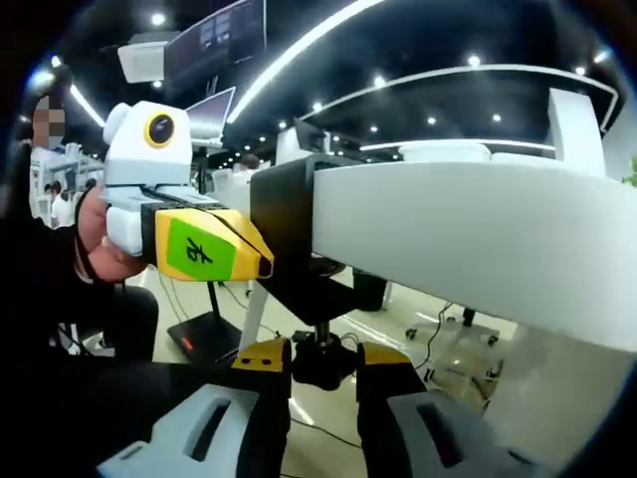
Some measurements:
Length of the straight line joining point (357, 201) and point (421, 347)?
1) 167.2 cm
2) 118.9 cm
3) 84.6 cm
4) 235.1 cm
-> 2
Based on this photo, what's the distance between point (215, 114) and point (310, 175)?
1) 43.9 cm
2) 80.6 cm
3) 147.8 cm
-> 2
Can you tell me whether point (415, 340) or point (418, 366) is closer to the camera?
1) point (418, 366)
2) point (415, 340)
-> 1
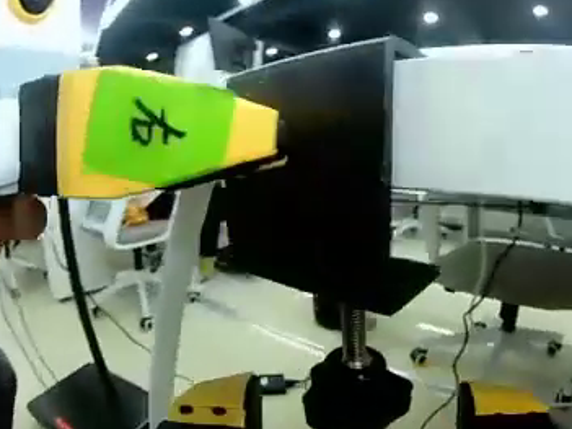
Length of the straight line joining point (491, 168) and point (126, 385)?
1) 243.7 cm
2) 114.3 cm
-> 2
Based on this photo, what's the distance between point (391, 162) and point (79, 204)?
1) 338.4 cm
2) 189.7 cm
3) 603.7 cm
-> 2
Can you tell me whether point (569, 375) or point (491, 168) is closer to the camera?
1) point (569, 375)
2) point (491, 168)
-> 2
